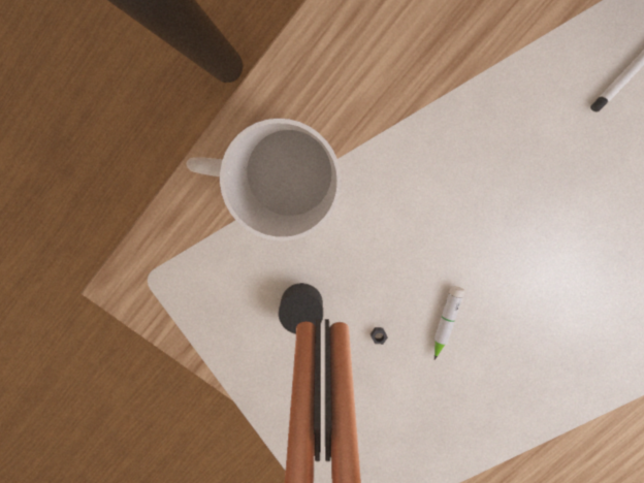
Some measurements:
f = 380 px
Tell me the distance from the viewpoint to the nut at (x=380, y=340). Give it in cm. 41.4 centimeters
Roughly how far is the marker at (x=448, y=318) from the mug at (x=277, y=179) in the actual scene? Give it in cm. 22.8 centimeters
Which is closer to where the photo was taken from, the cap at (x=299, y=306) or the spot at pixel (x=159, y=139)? the cap at (x=299, y=306)
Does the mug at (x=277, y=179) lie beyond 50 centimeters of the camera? no
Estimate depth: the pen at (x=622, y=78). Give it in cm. 35.2 centimeters
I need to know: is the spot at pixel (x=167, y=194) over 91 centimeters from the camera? no
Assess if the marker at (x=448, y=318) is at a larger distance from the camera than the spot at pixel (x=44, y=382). no
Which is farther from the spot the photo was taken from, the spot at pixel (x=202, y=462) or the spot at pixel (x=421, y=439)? the spot at pixel (x=202, y=462)
